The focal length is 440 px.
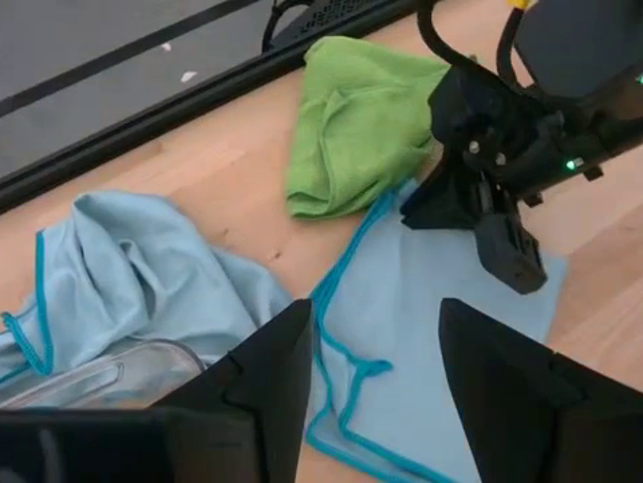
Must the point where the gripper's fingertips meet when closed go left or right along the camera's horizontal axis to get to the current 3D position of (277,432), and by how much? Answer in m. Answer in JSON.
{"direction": "left", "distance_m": 0.021}

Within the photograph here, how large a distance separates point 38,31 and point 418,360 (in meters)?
2.00

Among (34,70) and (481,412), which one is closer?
(481,412)

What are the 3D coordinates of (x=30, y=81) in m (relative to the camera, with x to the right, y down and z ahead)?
(-1.050, -0.578, 1.597)

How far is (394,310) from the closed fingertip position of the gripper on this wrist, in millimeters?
243

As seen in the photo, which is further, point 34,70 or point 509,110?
point 34,70

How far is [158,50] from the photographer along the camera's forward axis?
63.93 inches

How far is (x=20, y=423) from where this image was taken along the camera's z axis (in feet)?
0.12

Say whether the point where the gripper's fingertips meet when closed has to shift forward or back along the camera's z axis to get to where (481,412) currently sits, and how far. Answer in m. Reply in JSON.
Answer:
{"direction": "back", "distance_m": 0.028}

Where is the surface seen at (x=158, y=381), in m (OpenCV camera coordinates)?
(-0.112, 0.096, 0.301)

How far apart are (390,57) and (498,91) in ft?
0.64

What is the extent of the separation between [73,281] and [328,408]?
0.687ft

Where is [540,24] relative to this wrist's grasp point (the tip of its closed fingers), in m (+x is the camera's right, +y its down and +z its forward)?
(0.089, -0.122, 0.091)

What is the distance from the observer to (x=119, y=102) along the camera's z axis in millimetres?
1533

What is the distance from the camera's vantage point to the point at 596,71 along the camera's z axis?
18.4cm

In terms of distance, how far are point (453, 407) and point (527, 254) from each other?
134 mm

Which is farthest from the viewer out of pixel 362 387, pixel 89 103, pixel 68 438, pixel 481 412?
pixel 89 103

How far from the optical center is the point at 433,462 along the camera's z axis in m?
0.30

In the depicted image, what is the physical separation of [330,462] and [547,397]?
280 millimetres

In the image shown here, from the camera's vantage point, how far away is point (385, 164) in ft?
1.22

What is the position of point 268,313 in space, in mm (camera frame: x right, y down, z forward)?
(-39, 54, 328)

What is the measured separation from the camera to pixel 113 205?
0.34 m

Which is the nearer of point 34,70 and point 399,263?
point 399,263

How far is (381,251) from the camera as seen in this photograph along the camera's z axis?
0.37 metres

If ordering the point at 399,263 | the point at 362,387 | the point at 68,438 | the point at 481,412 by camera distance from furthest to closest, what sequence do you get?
the point at 399,263
the point at 362,387
the point at 481,412
the point at 68,438

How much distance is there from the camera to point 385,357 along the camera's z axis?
33.1cm

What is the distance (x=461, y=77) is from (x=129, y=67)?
1.64 m
